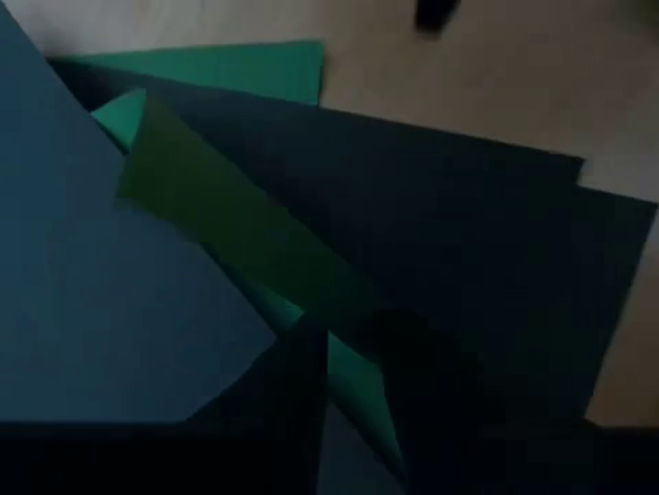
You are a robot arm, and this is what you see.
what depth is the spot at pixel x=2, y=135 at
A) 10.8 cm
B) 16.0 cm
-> B
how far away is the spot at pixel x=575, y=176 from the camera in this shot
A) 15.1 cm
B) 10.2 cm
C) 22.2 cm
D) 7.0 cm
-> B
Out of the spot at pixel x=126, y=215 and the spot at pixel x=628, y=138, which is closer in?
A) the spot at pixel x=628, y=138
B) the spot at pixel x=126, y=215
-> A
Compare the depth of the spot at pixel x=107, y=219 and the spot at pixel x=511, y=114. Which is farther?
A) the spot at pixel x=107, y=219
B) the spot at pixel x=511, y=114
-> A
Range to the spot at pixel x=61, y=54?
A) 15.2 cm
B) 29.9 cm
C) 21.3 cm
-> A
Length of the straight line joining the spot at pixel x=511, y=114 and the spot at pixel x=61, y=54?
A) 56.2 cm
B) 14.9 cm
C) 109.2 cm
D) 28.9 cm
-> B
